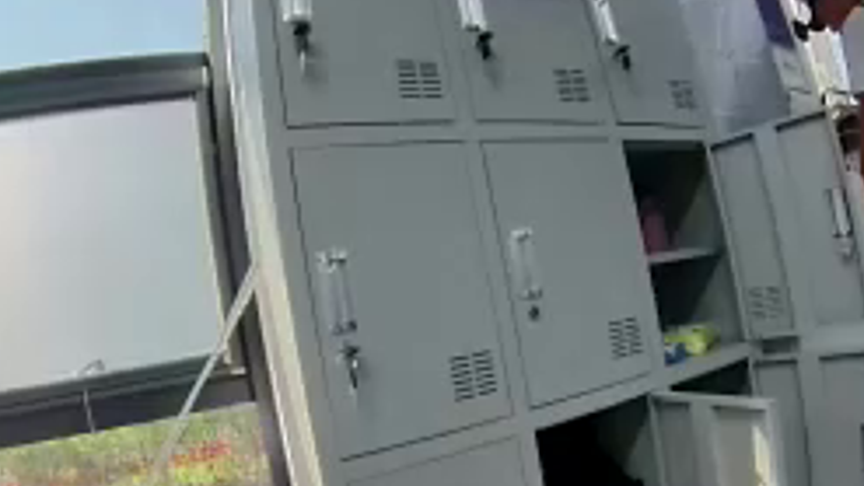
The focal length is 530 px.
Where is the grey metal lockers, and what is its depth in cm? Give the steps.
Location: (438, 229)
Edge pixels: (379, 143), (422, 437)
Span in the image = √((422 - 379)² + (437 - 143)²) = 297 px
Actual span ≈ 41.6 cm
Distance = focal length × actual span / span in the image = 530 × 41.6 / 297 = 74.2 cm
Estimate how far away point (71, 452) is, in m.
1.129
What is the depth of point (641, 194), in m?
1.146
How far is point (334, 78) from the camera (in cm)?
72.1
